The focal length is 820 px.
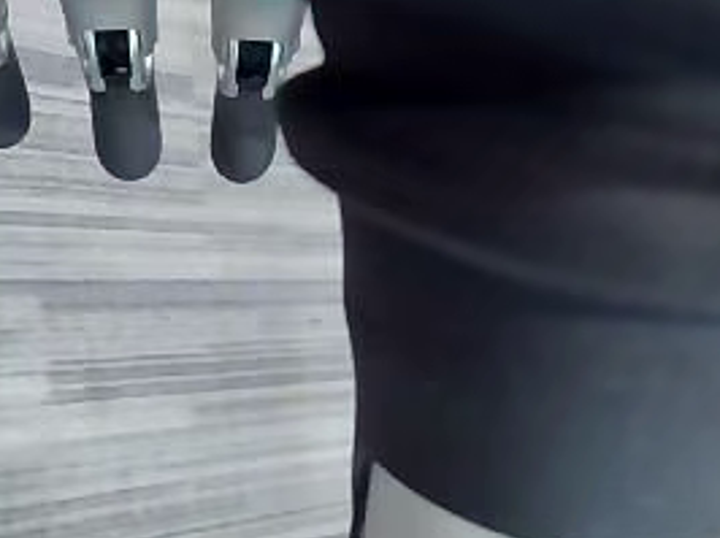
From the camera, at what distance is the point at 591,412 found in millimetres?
67

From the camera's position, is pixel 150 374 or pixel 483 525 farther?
pixel 150 374

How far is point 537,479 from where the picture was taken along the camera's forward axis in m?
0.07

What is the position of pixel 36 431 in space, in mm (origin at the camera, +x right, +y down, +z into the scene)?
(-255, 127, 616)

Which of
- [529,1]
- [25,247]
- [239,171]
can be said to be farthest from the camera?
[25,247]

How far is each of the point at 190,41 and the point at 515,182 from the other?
0.74 m

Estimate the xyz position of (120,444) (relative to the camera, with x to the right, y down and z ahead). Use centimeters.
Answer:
(-20.0, 14.6, 65.7)

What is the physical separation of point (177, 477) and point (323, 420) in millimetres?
163

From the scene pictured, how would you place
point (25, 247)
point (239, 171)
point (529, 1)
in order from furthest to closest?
point (25, 247) > point (239, 171) > point (529, 1)

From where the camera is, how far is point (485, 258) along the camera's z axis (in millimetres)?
65

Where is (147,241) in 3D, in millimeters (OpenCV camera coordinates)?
(-188, -23, 697)

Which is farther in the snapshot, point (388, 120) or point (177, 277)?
point (177, 277)

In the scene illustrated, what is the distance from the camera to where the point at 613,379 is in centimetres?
6.6

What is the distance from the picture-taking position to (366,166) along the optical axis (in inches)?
2.68

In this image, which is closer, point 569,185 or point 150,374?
point 569,185

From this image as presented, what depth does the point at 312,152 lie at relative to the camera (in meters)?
0.07

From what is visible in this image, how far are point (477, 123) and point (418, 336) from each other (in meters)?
0.02

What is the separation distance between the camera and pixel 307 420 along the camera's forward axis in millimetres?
778

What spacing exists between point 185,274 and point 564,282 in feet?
2.22

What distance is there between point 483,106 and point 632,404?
0.03 meters

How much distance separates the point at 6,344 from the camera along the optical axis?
61.0cm

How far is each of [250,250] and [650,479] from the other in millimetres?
710

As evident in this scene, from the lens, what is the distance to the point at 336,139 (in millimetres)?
70
